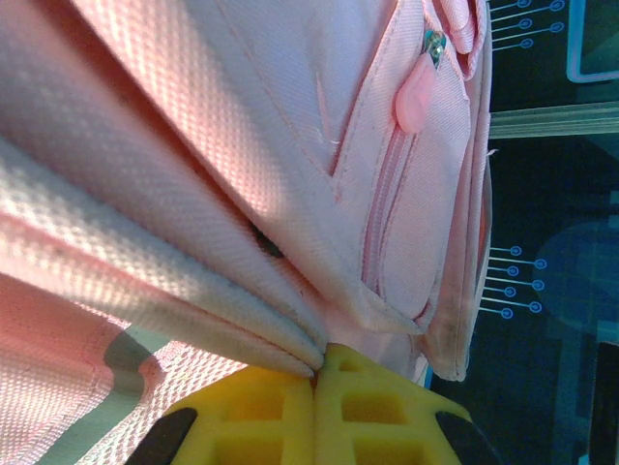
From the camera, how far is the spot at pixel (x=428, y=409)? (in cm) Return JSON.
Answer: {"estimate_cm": 6.3}
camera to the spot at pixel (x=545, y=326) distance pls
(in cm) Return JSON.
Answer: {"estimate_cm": 58.0}
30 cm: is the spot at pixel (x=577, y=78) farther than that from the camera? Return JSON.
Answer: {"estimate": true}
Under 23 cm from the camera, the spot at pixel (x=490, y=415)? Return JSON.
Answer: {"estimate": false}
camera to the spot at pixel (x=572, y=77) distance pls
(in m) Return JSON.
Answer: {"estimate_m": 0.608}
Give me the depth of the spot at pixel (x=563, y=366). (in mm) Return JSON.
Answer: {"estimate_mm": 550}
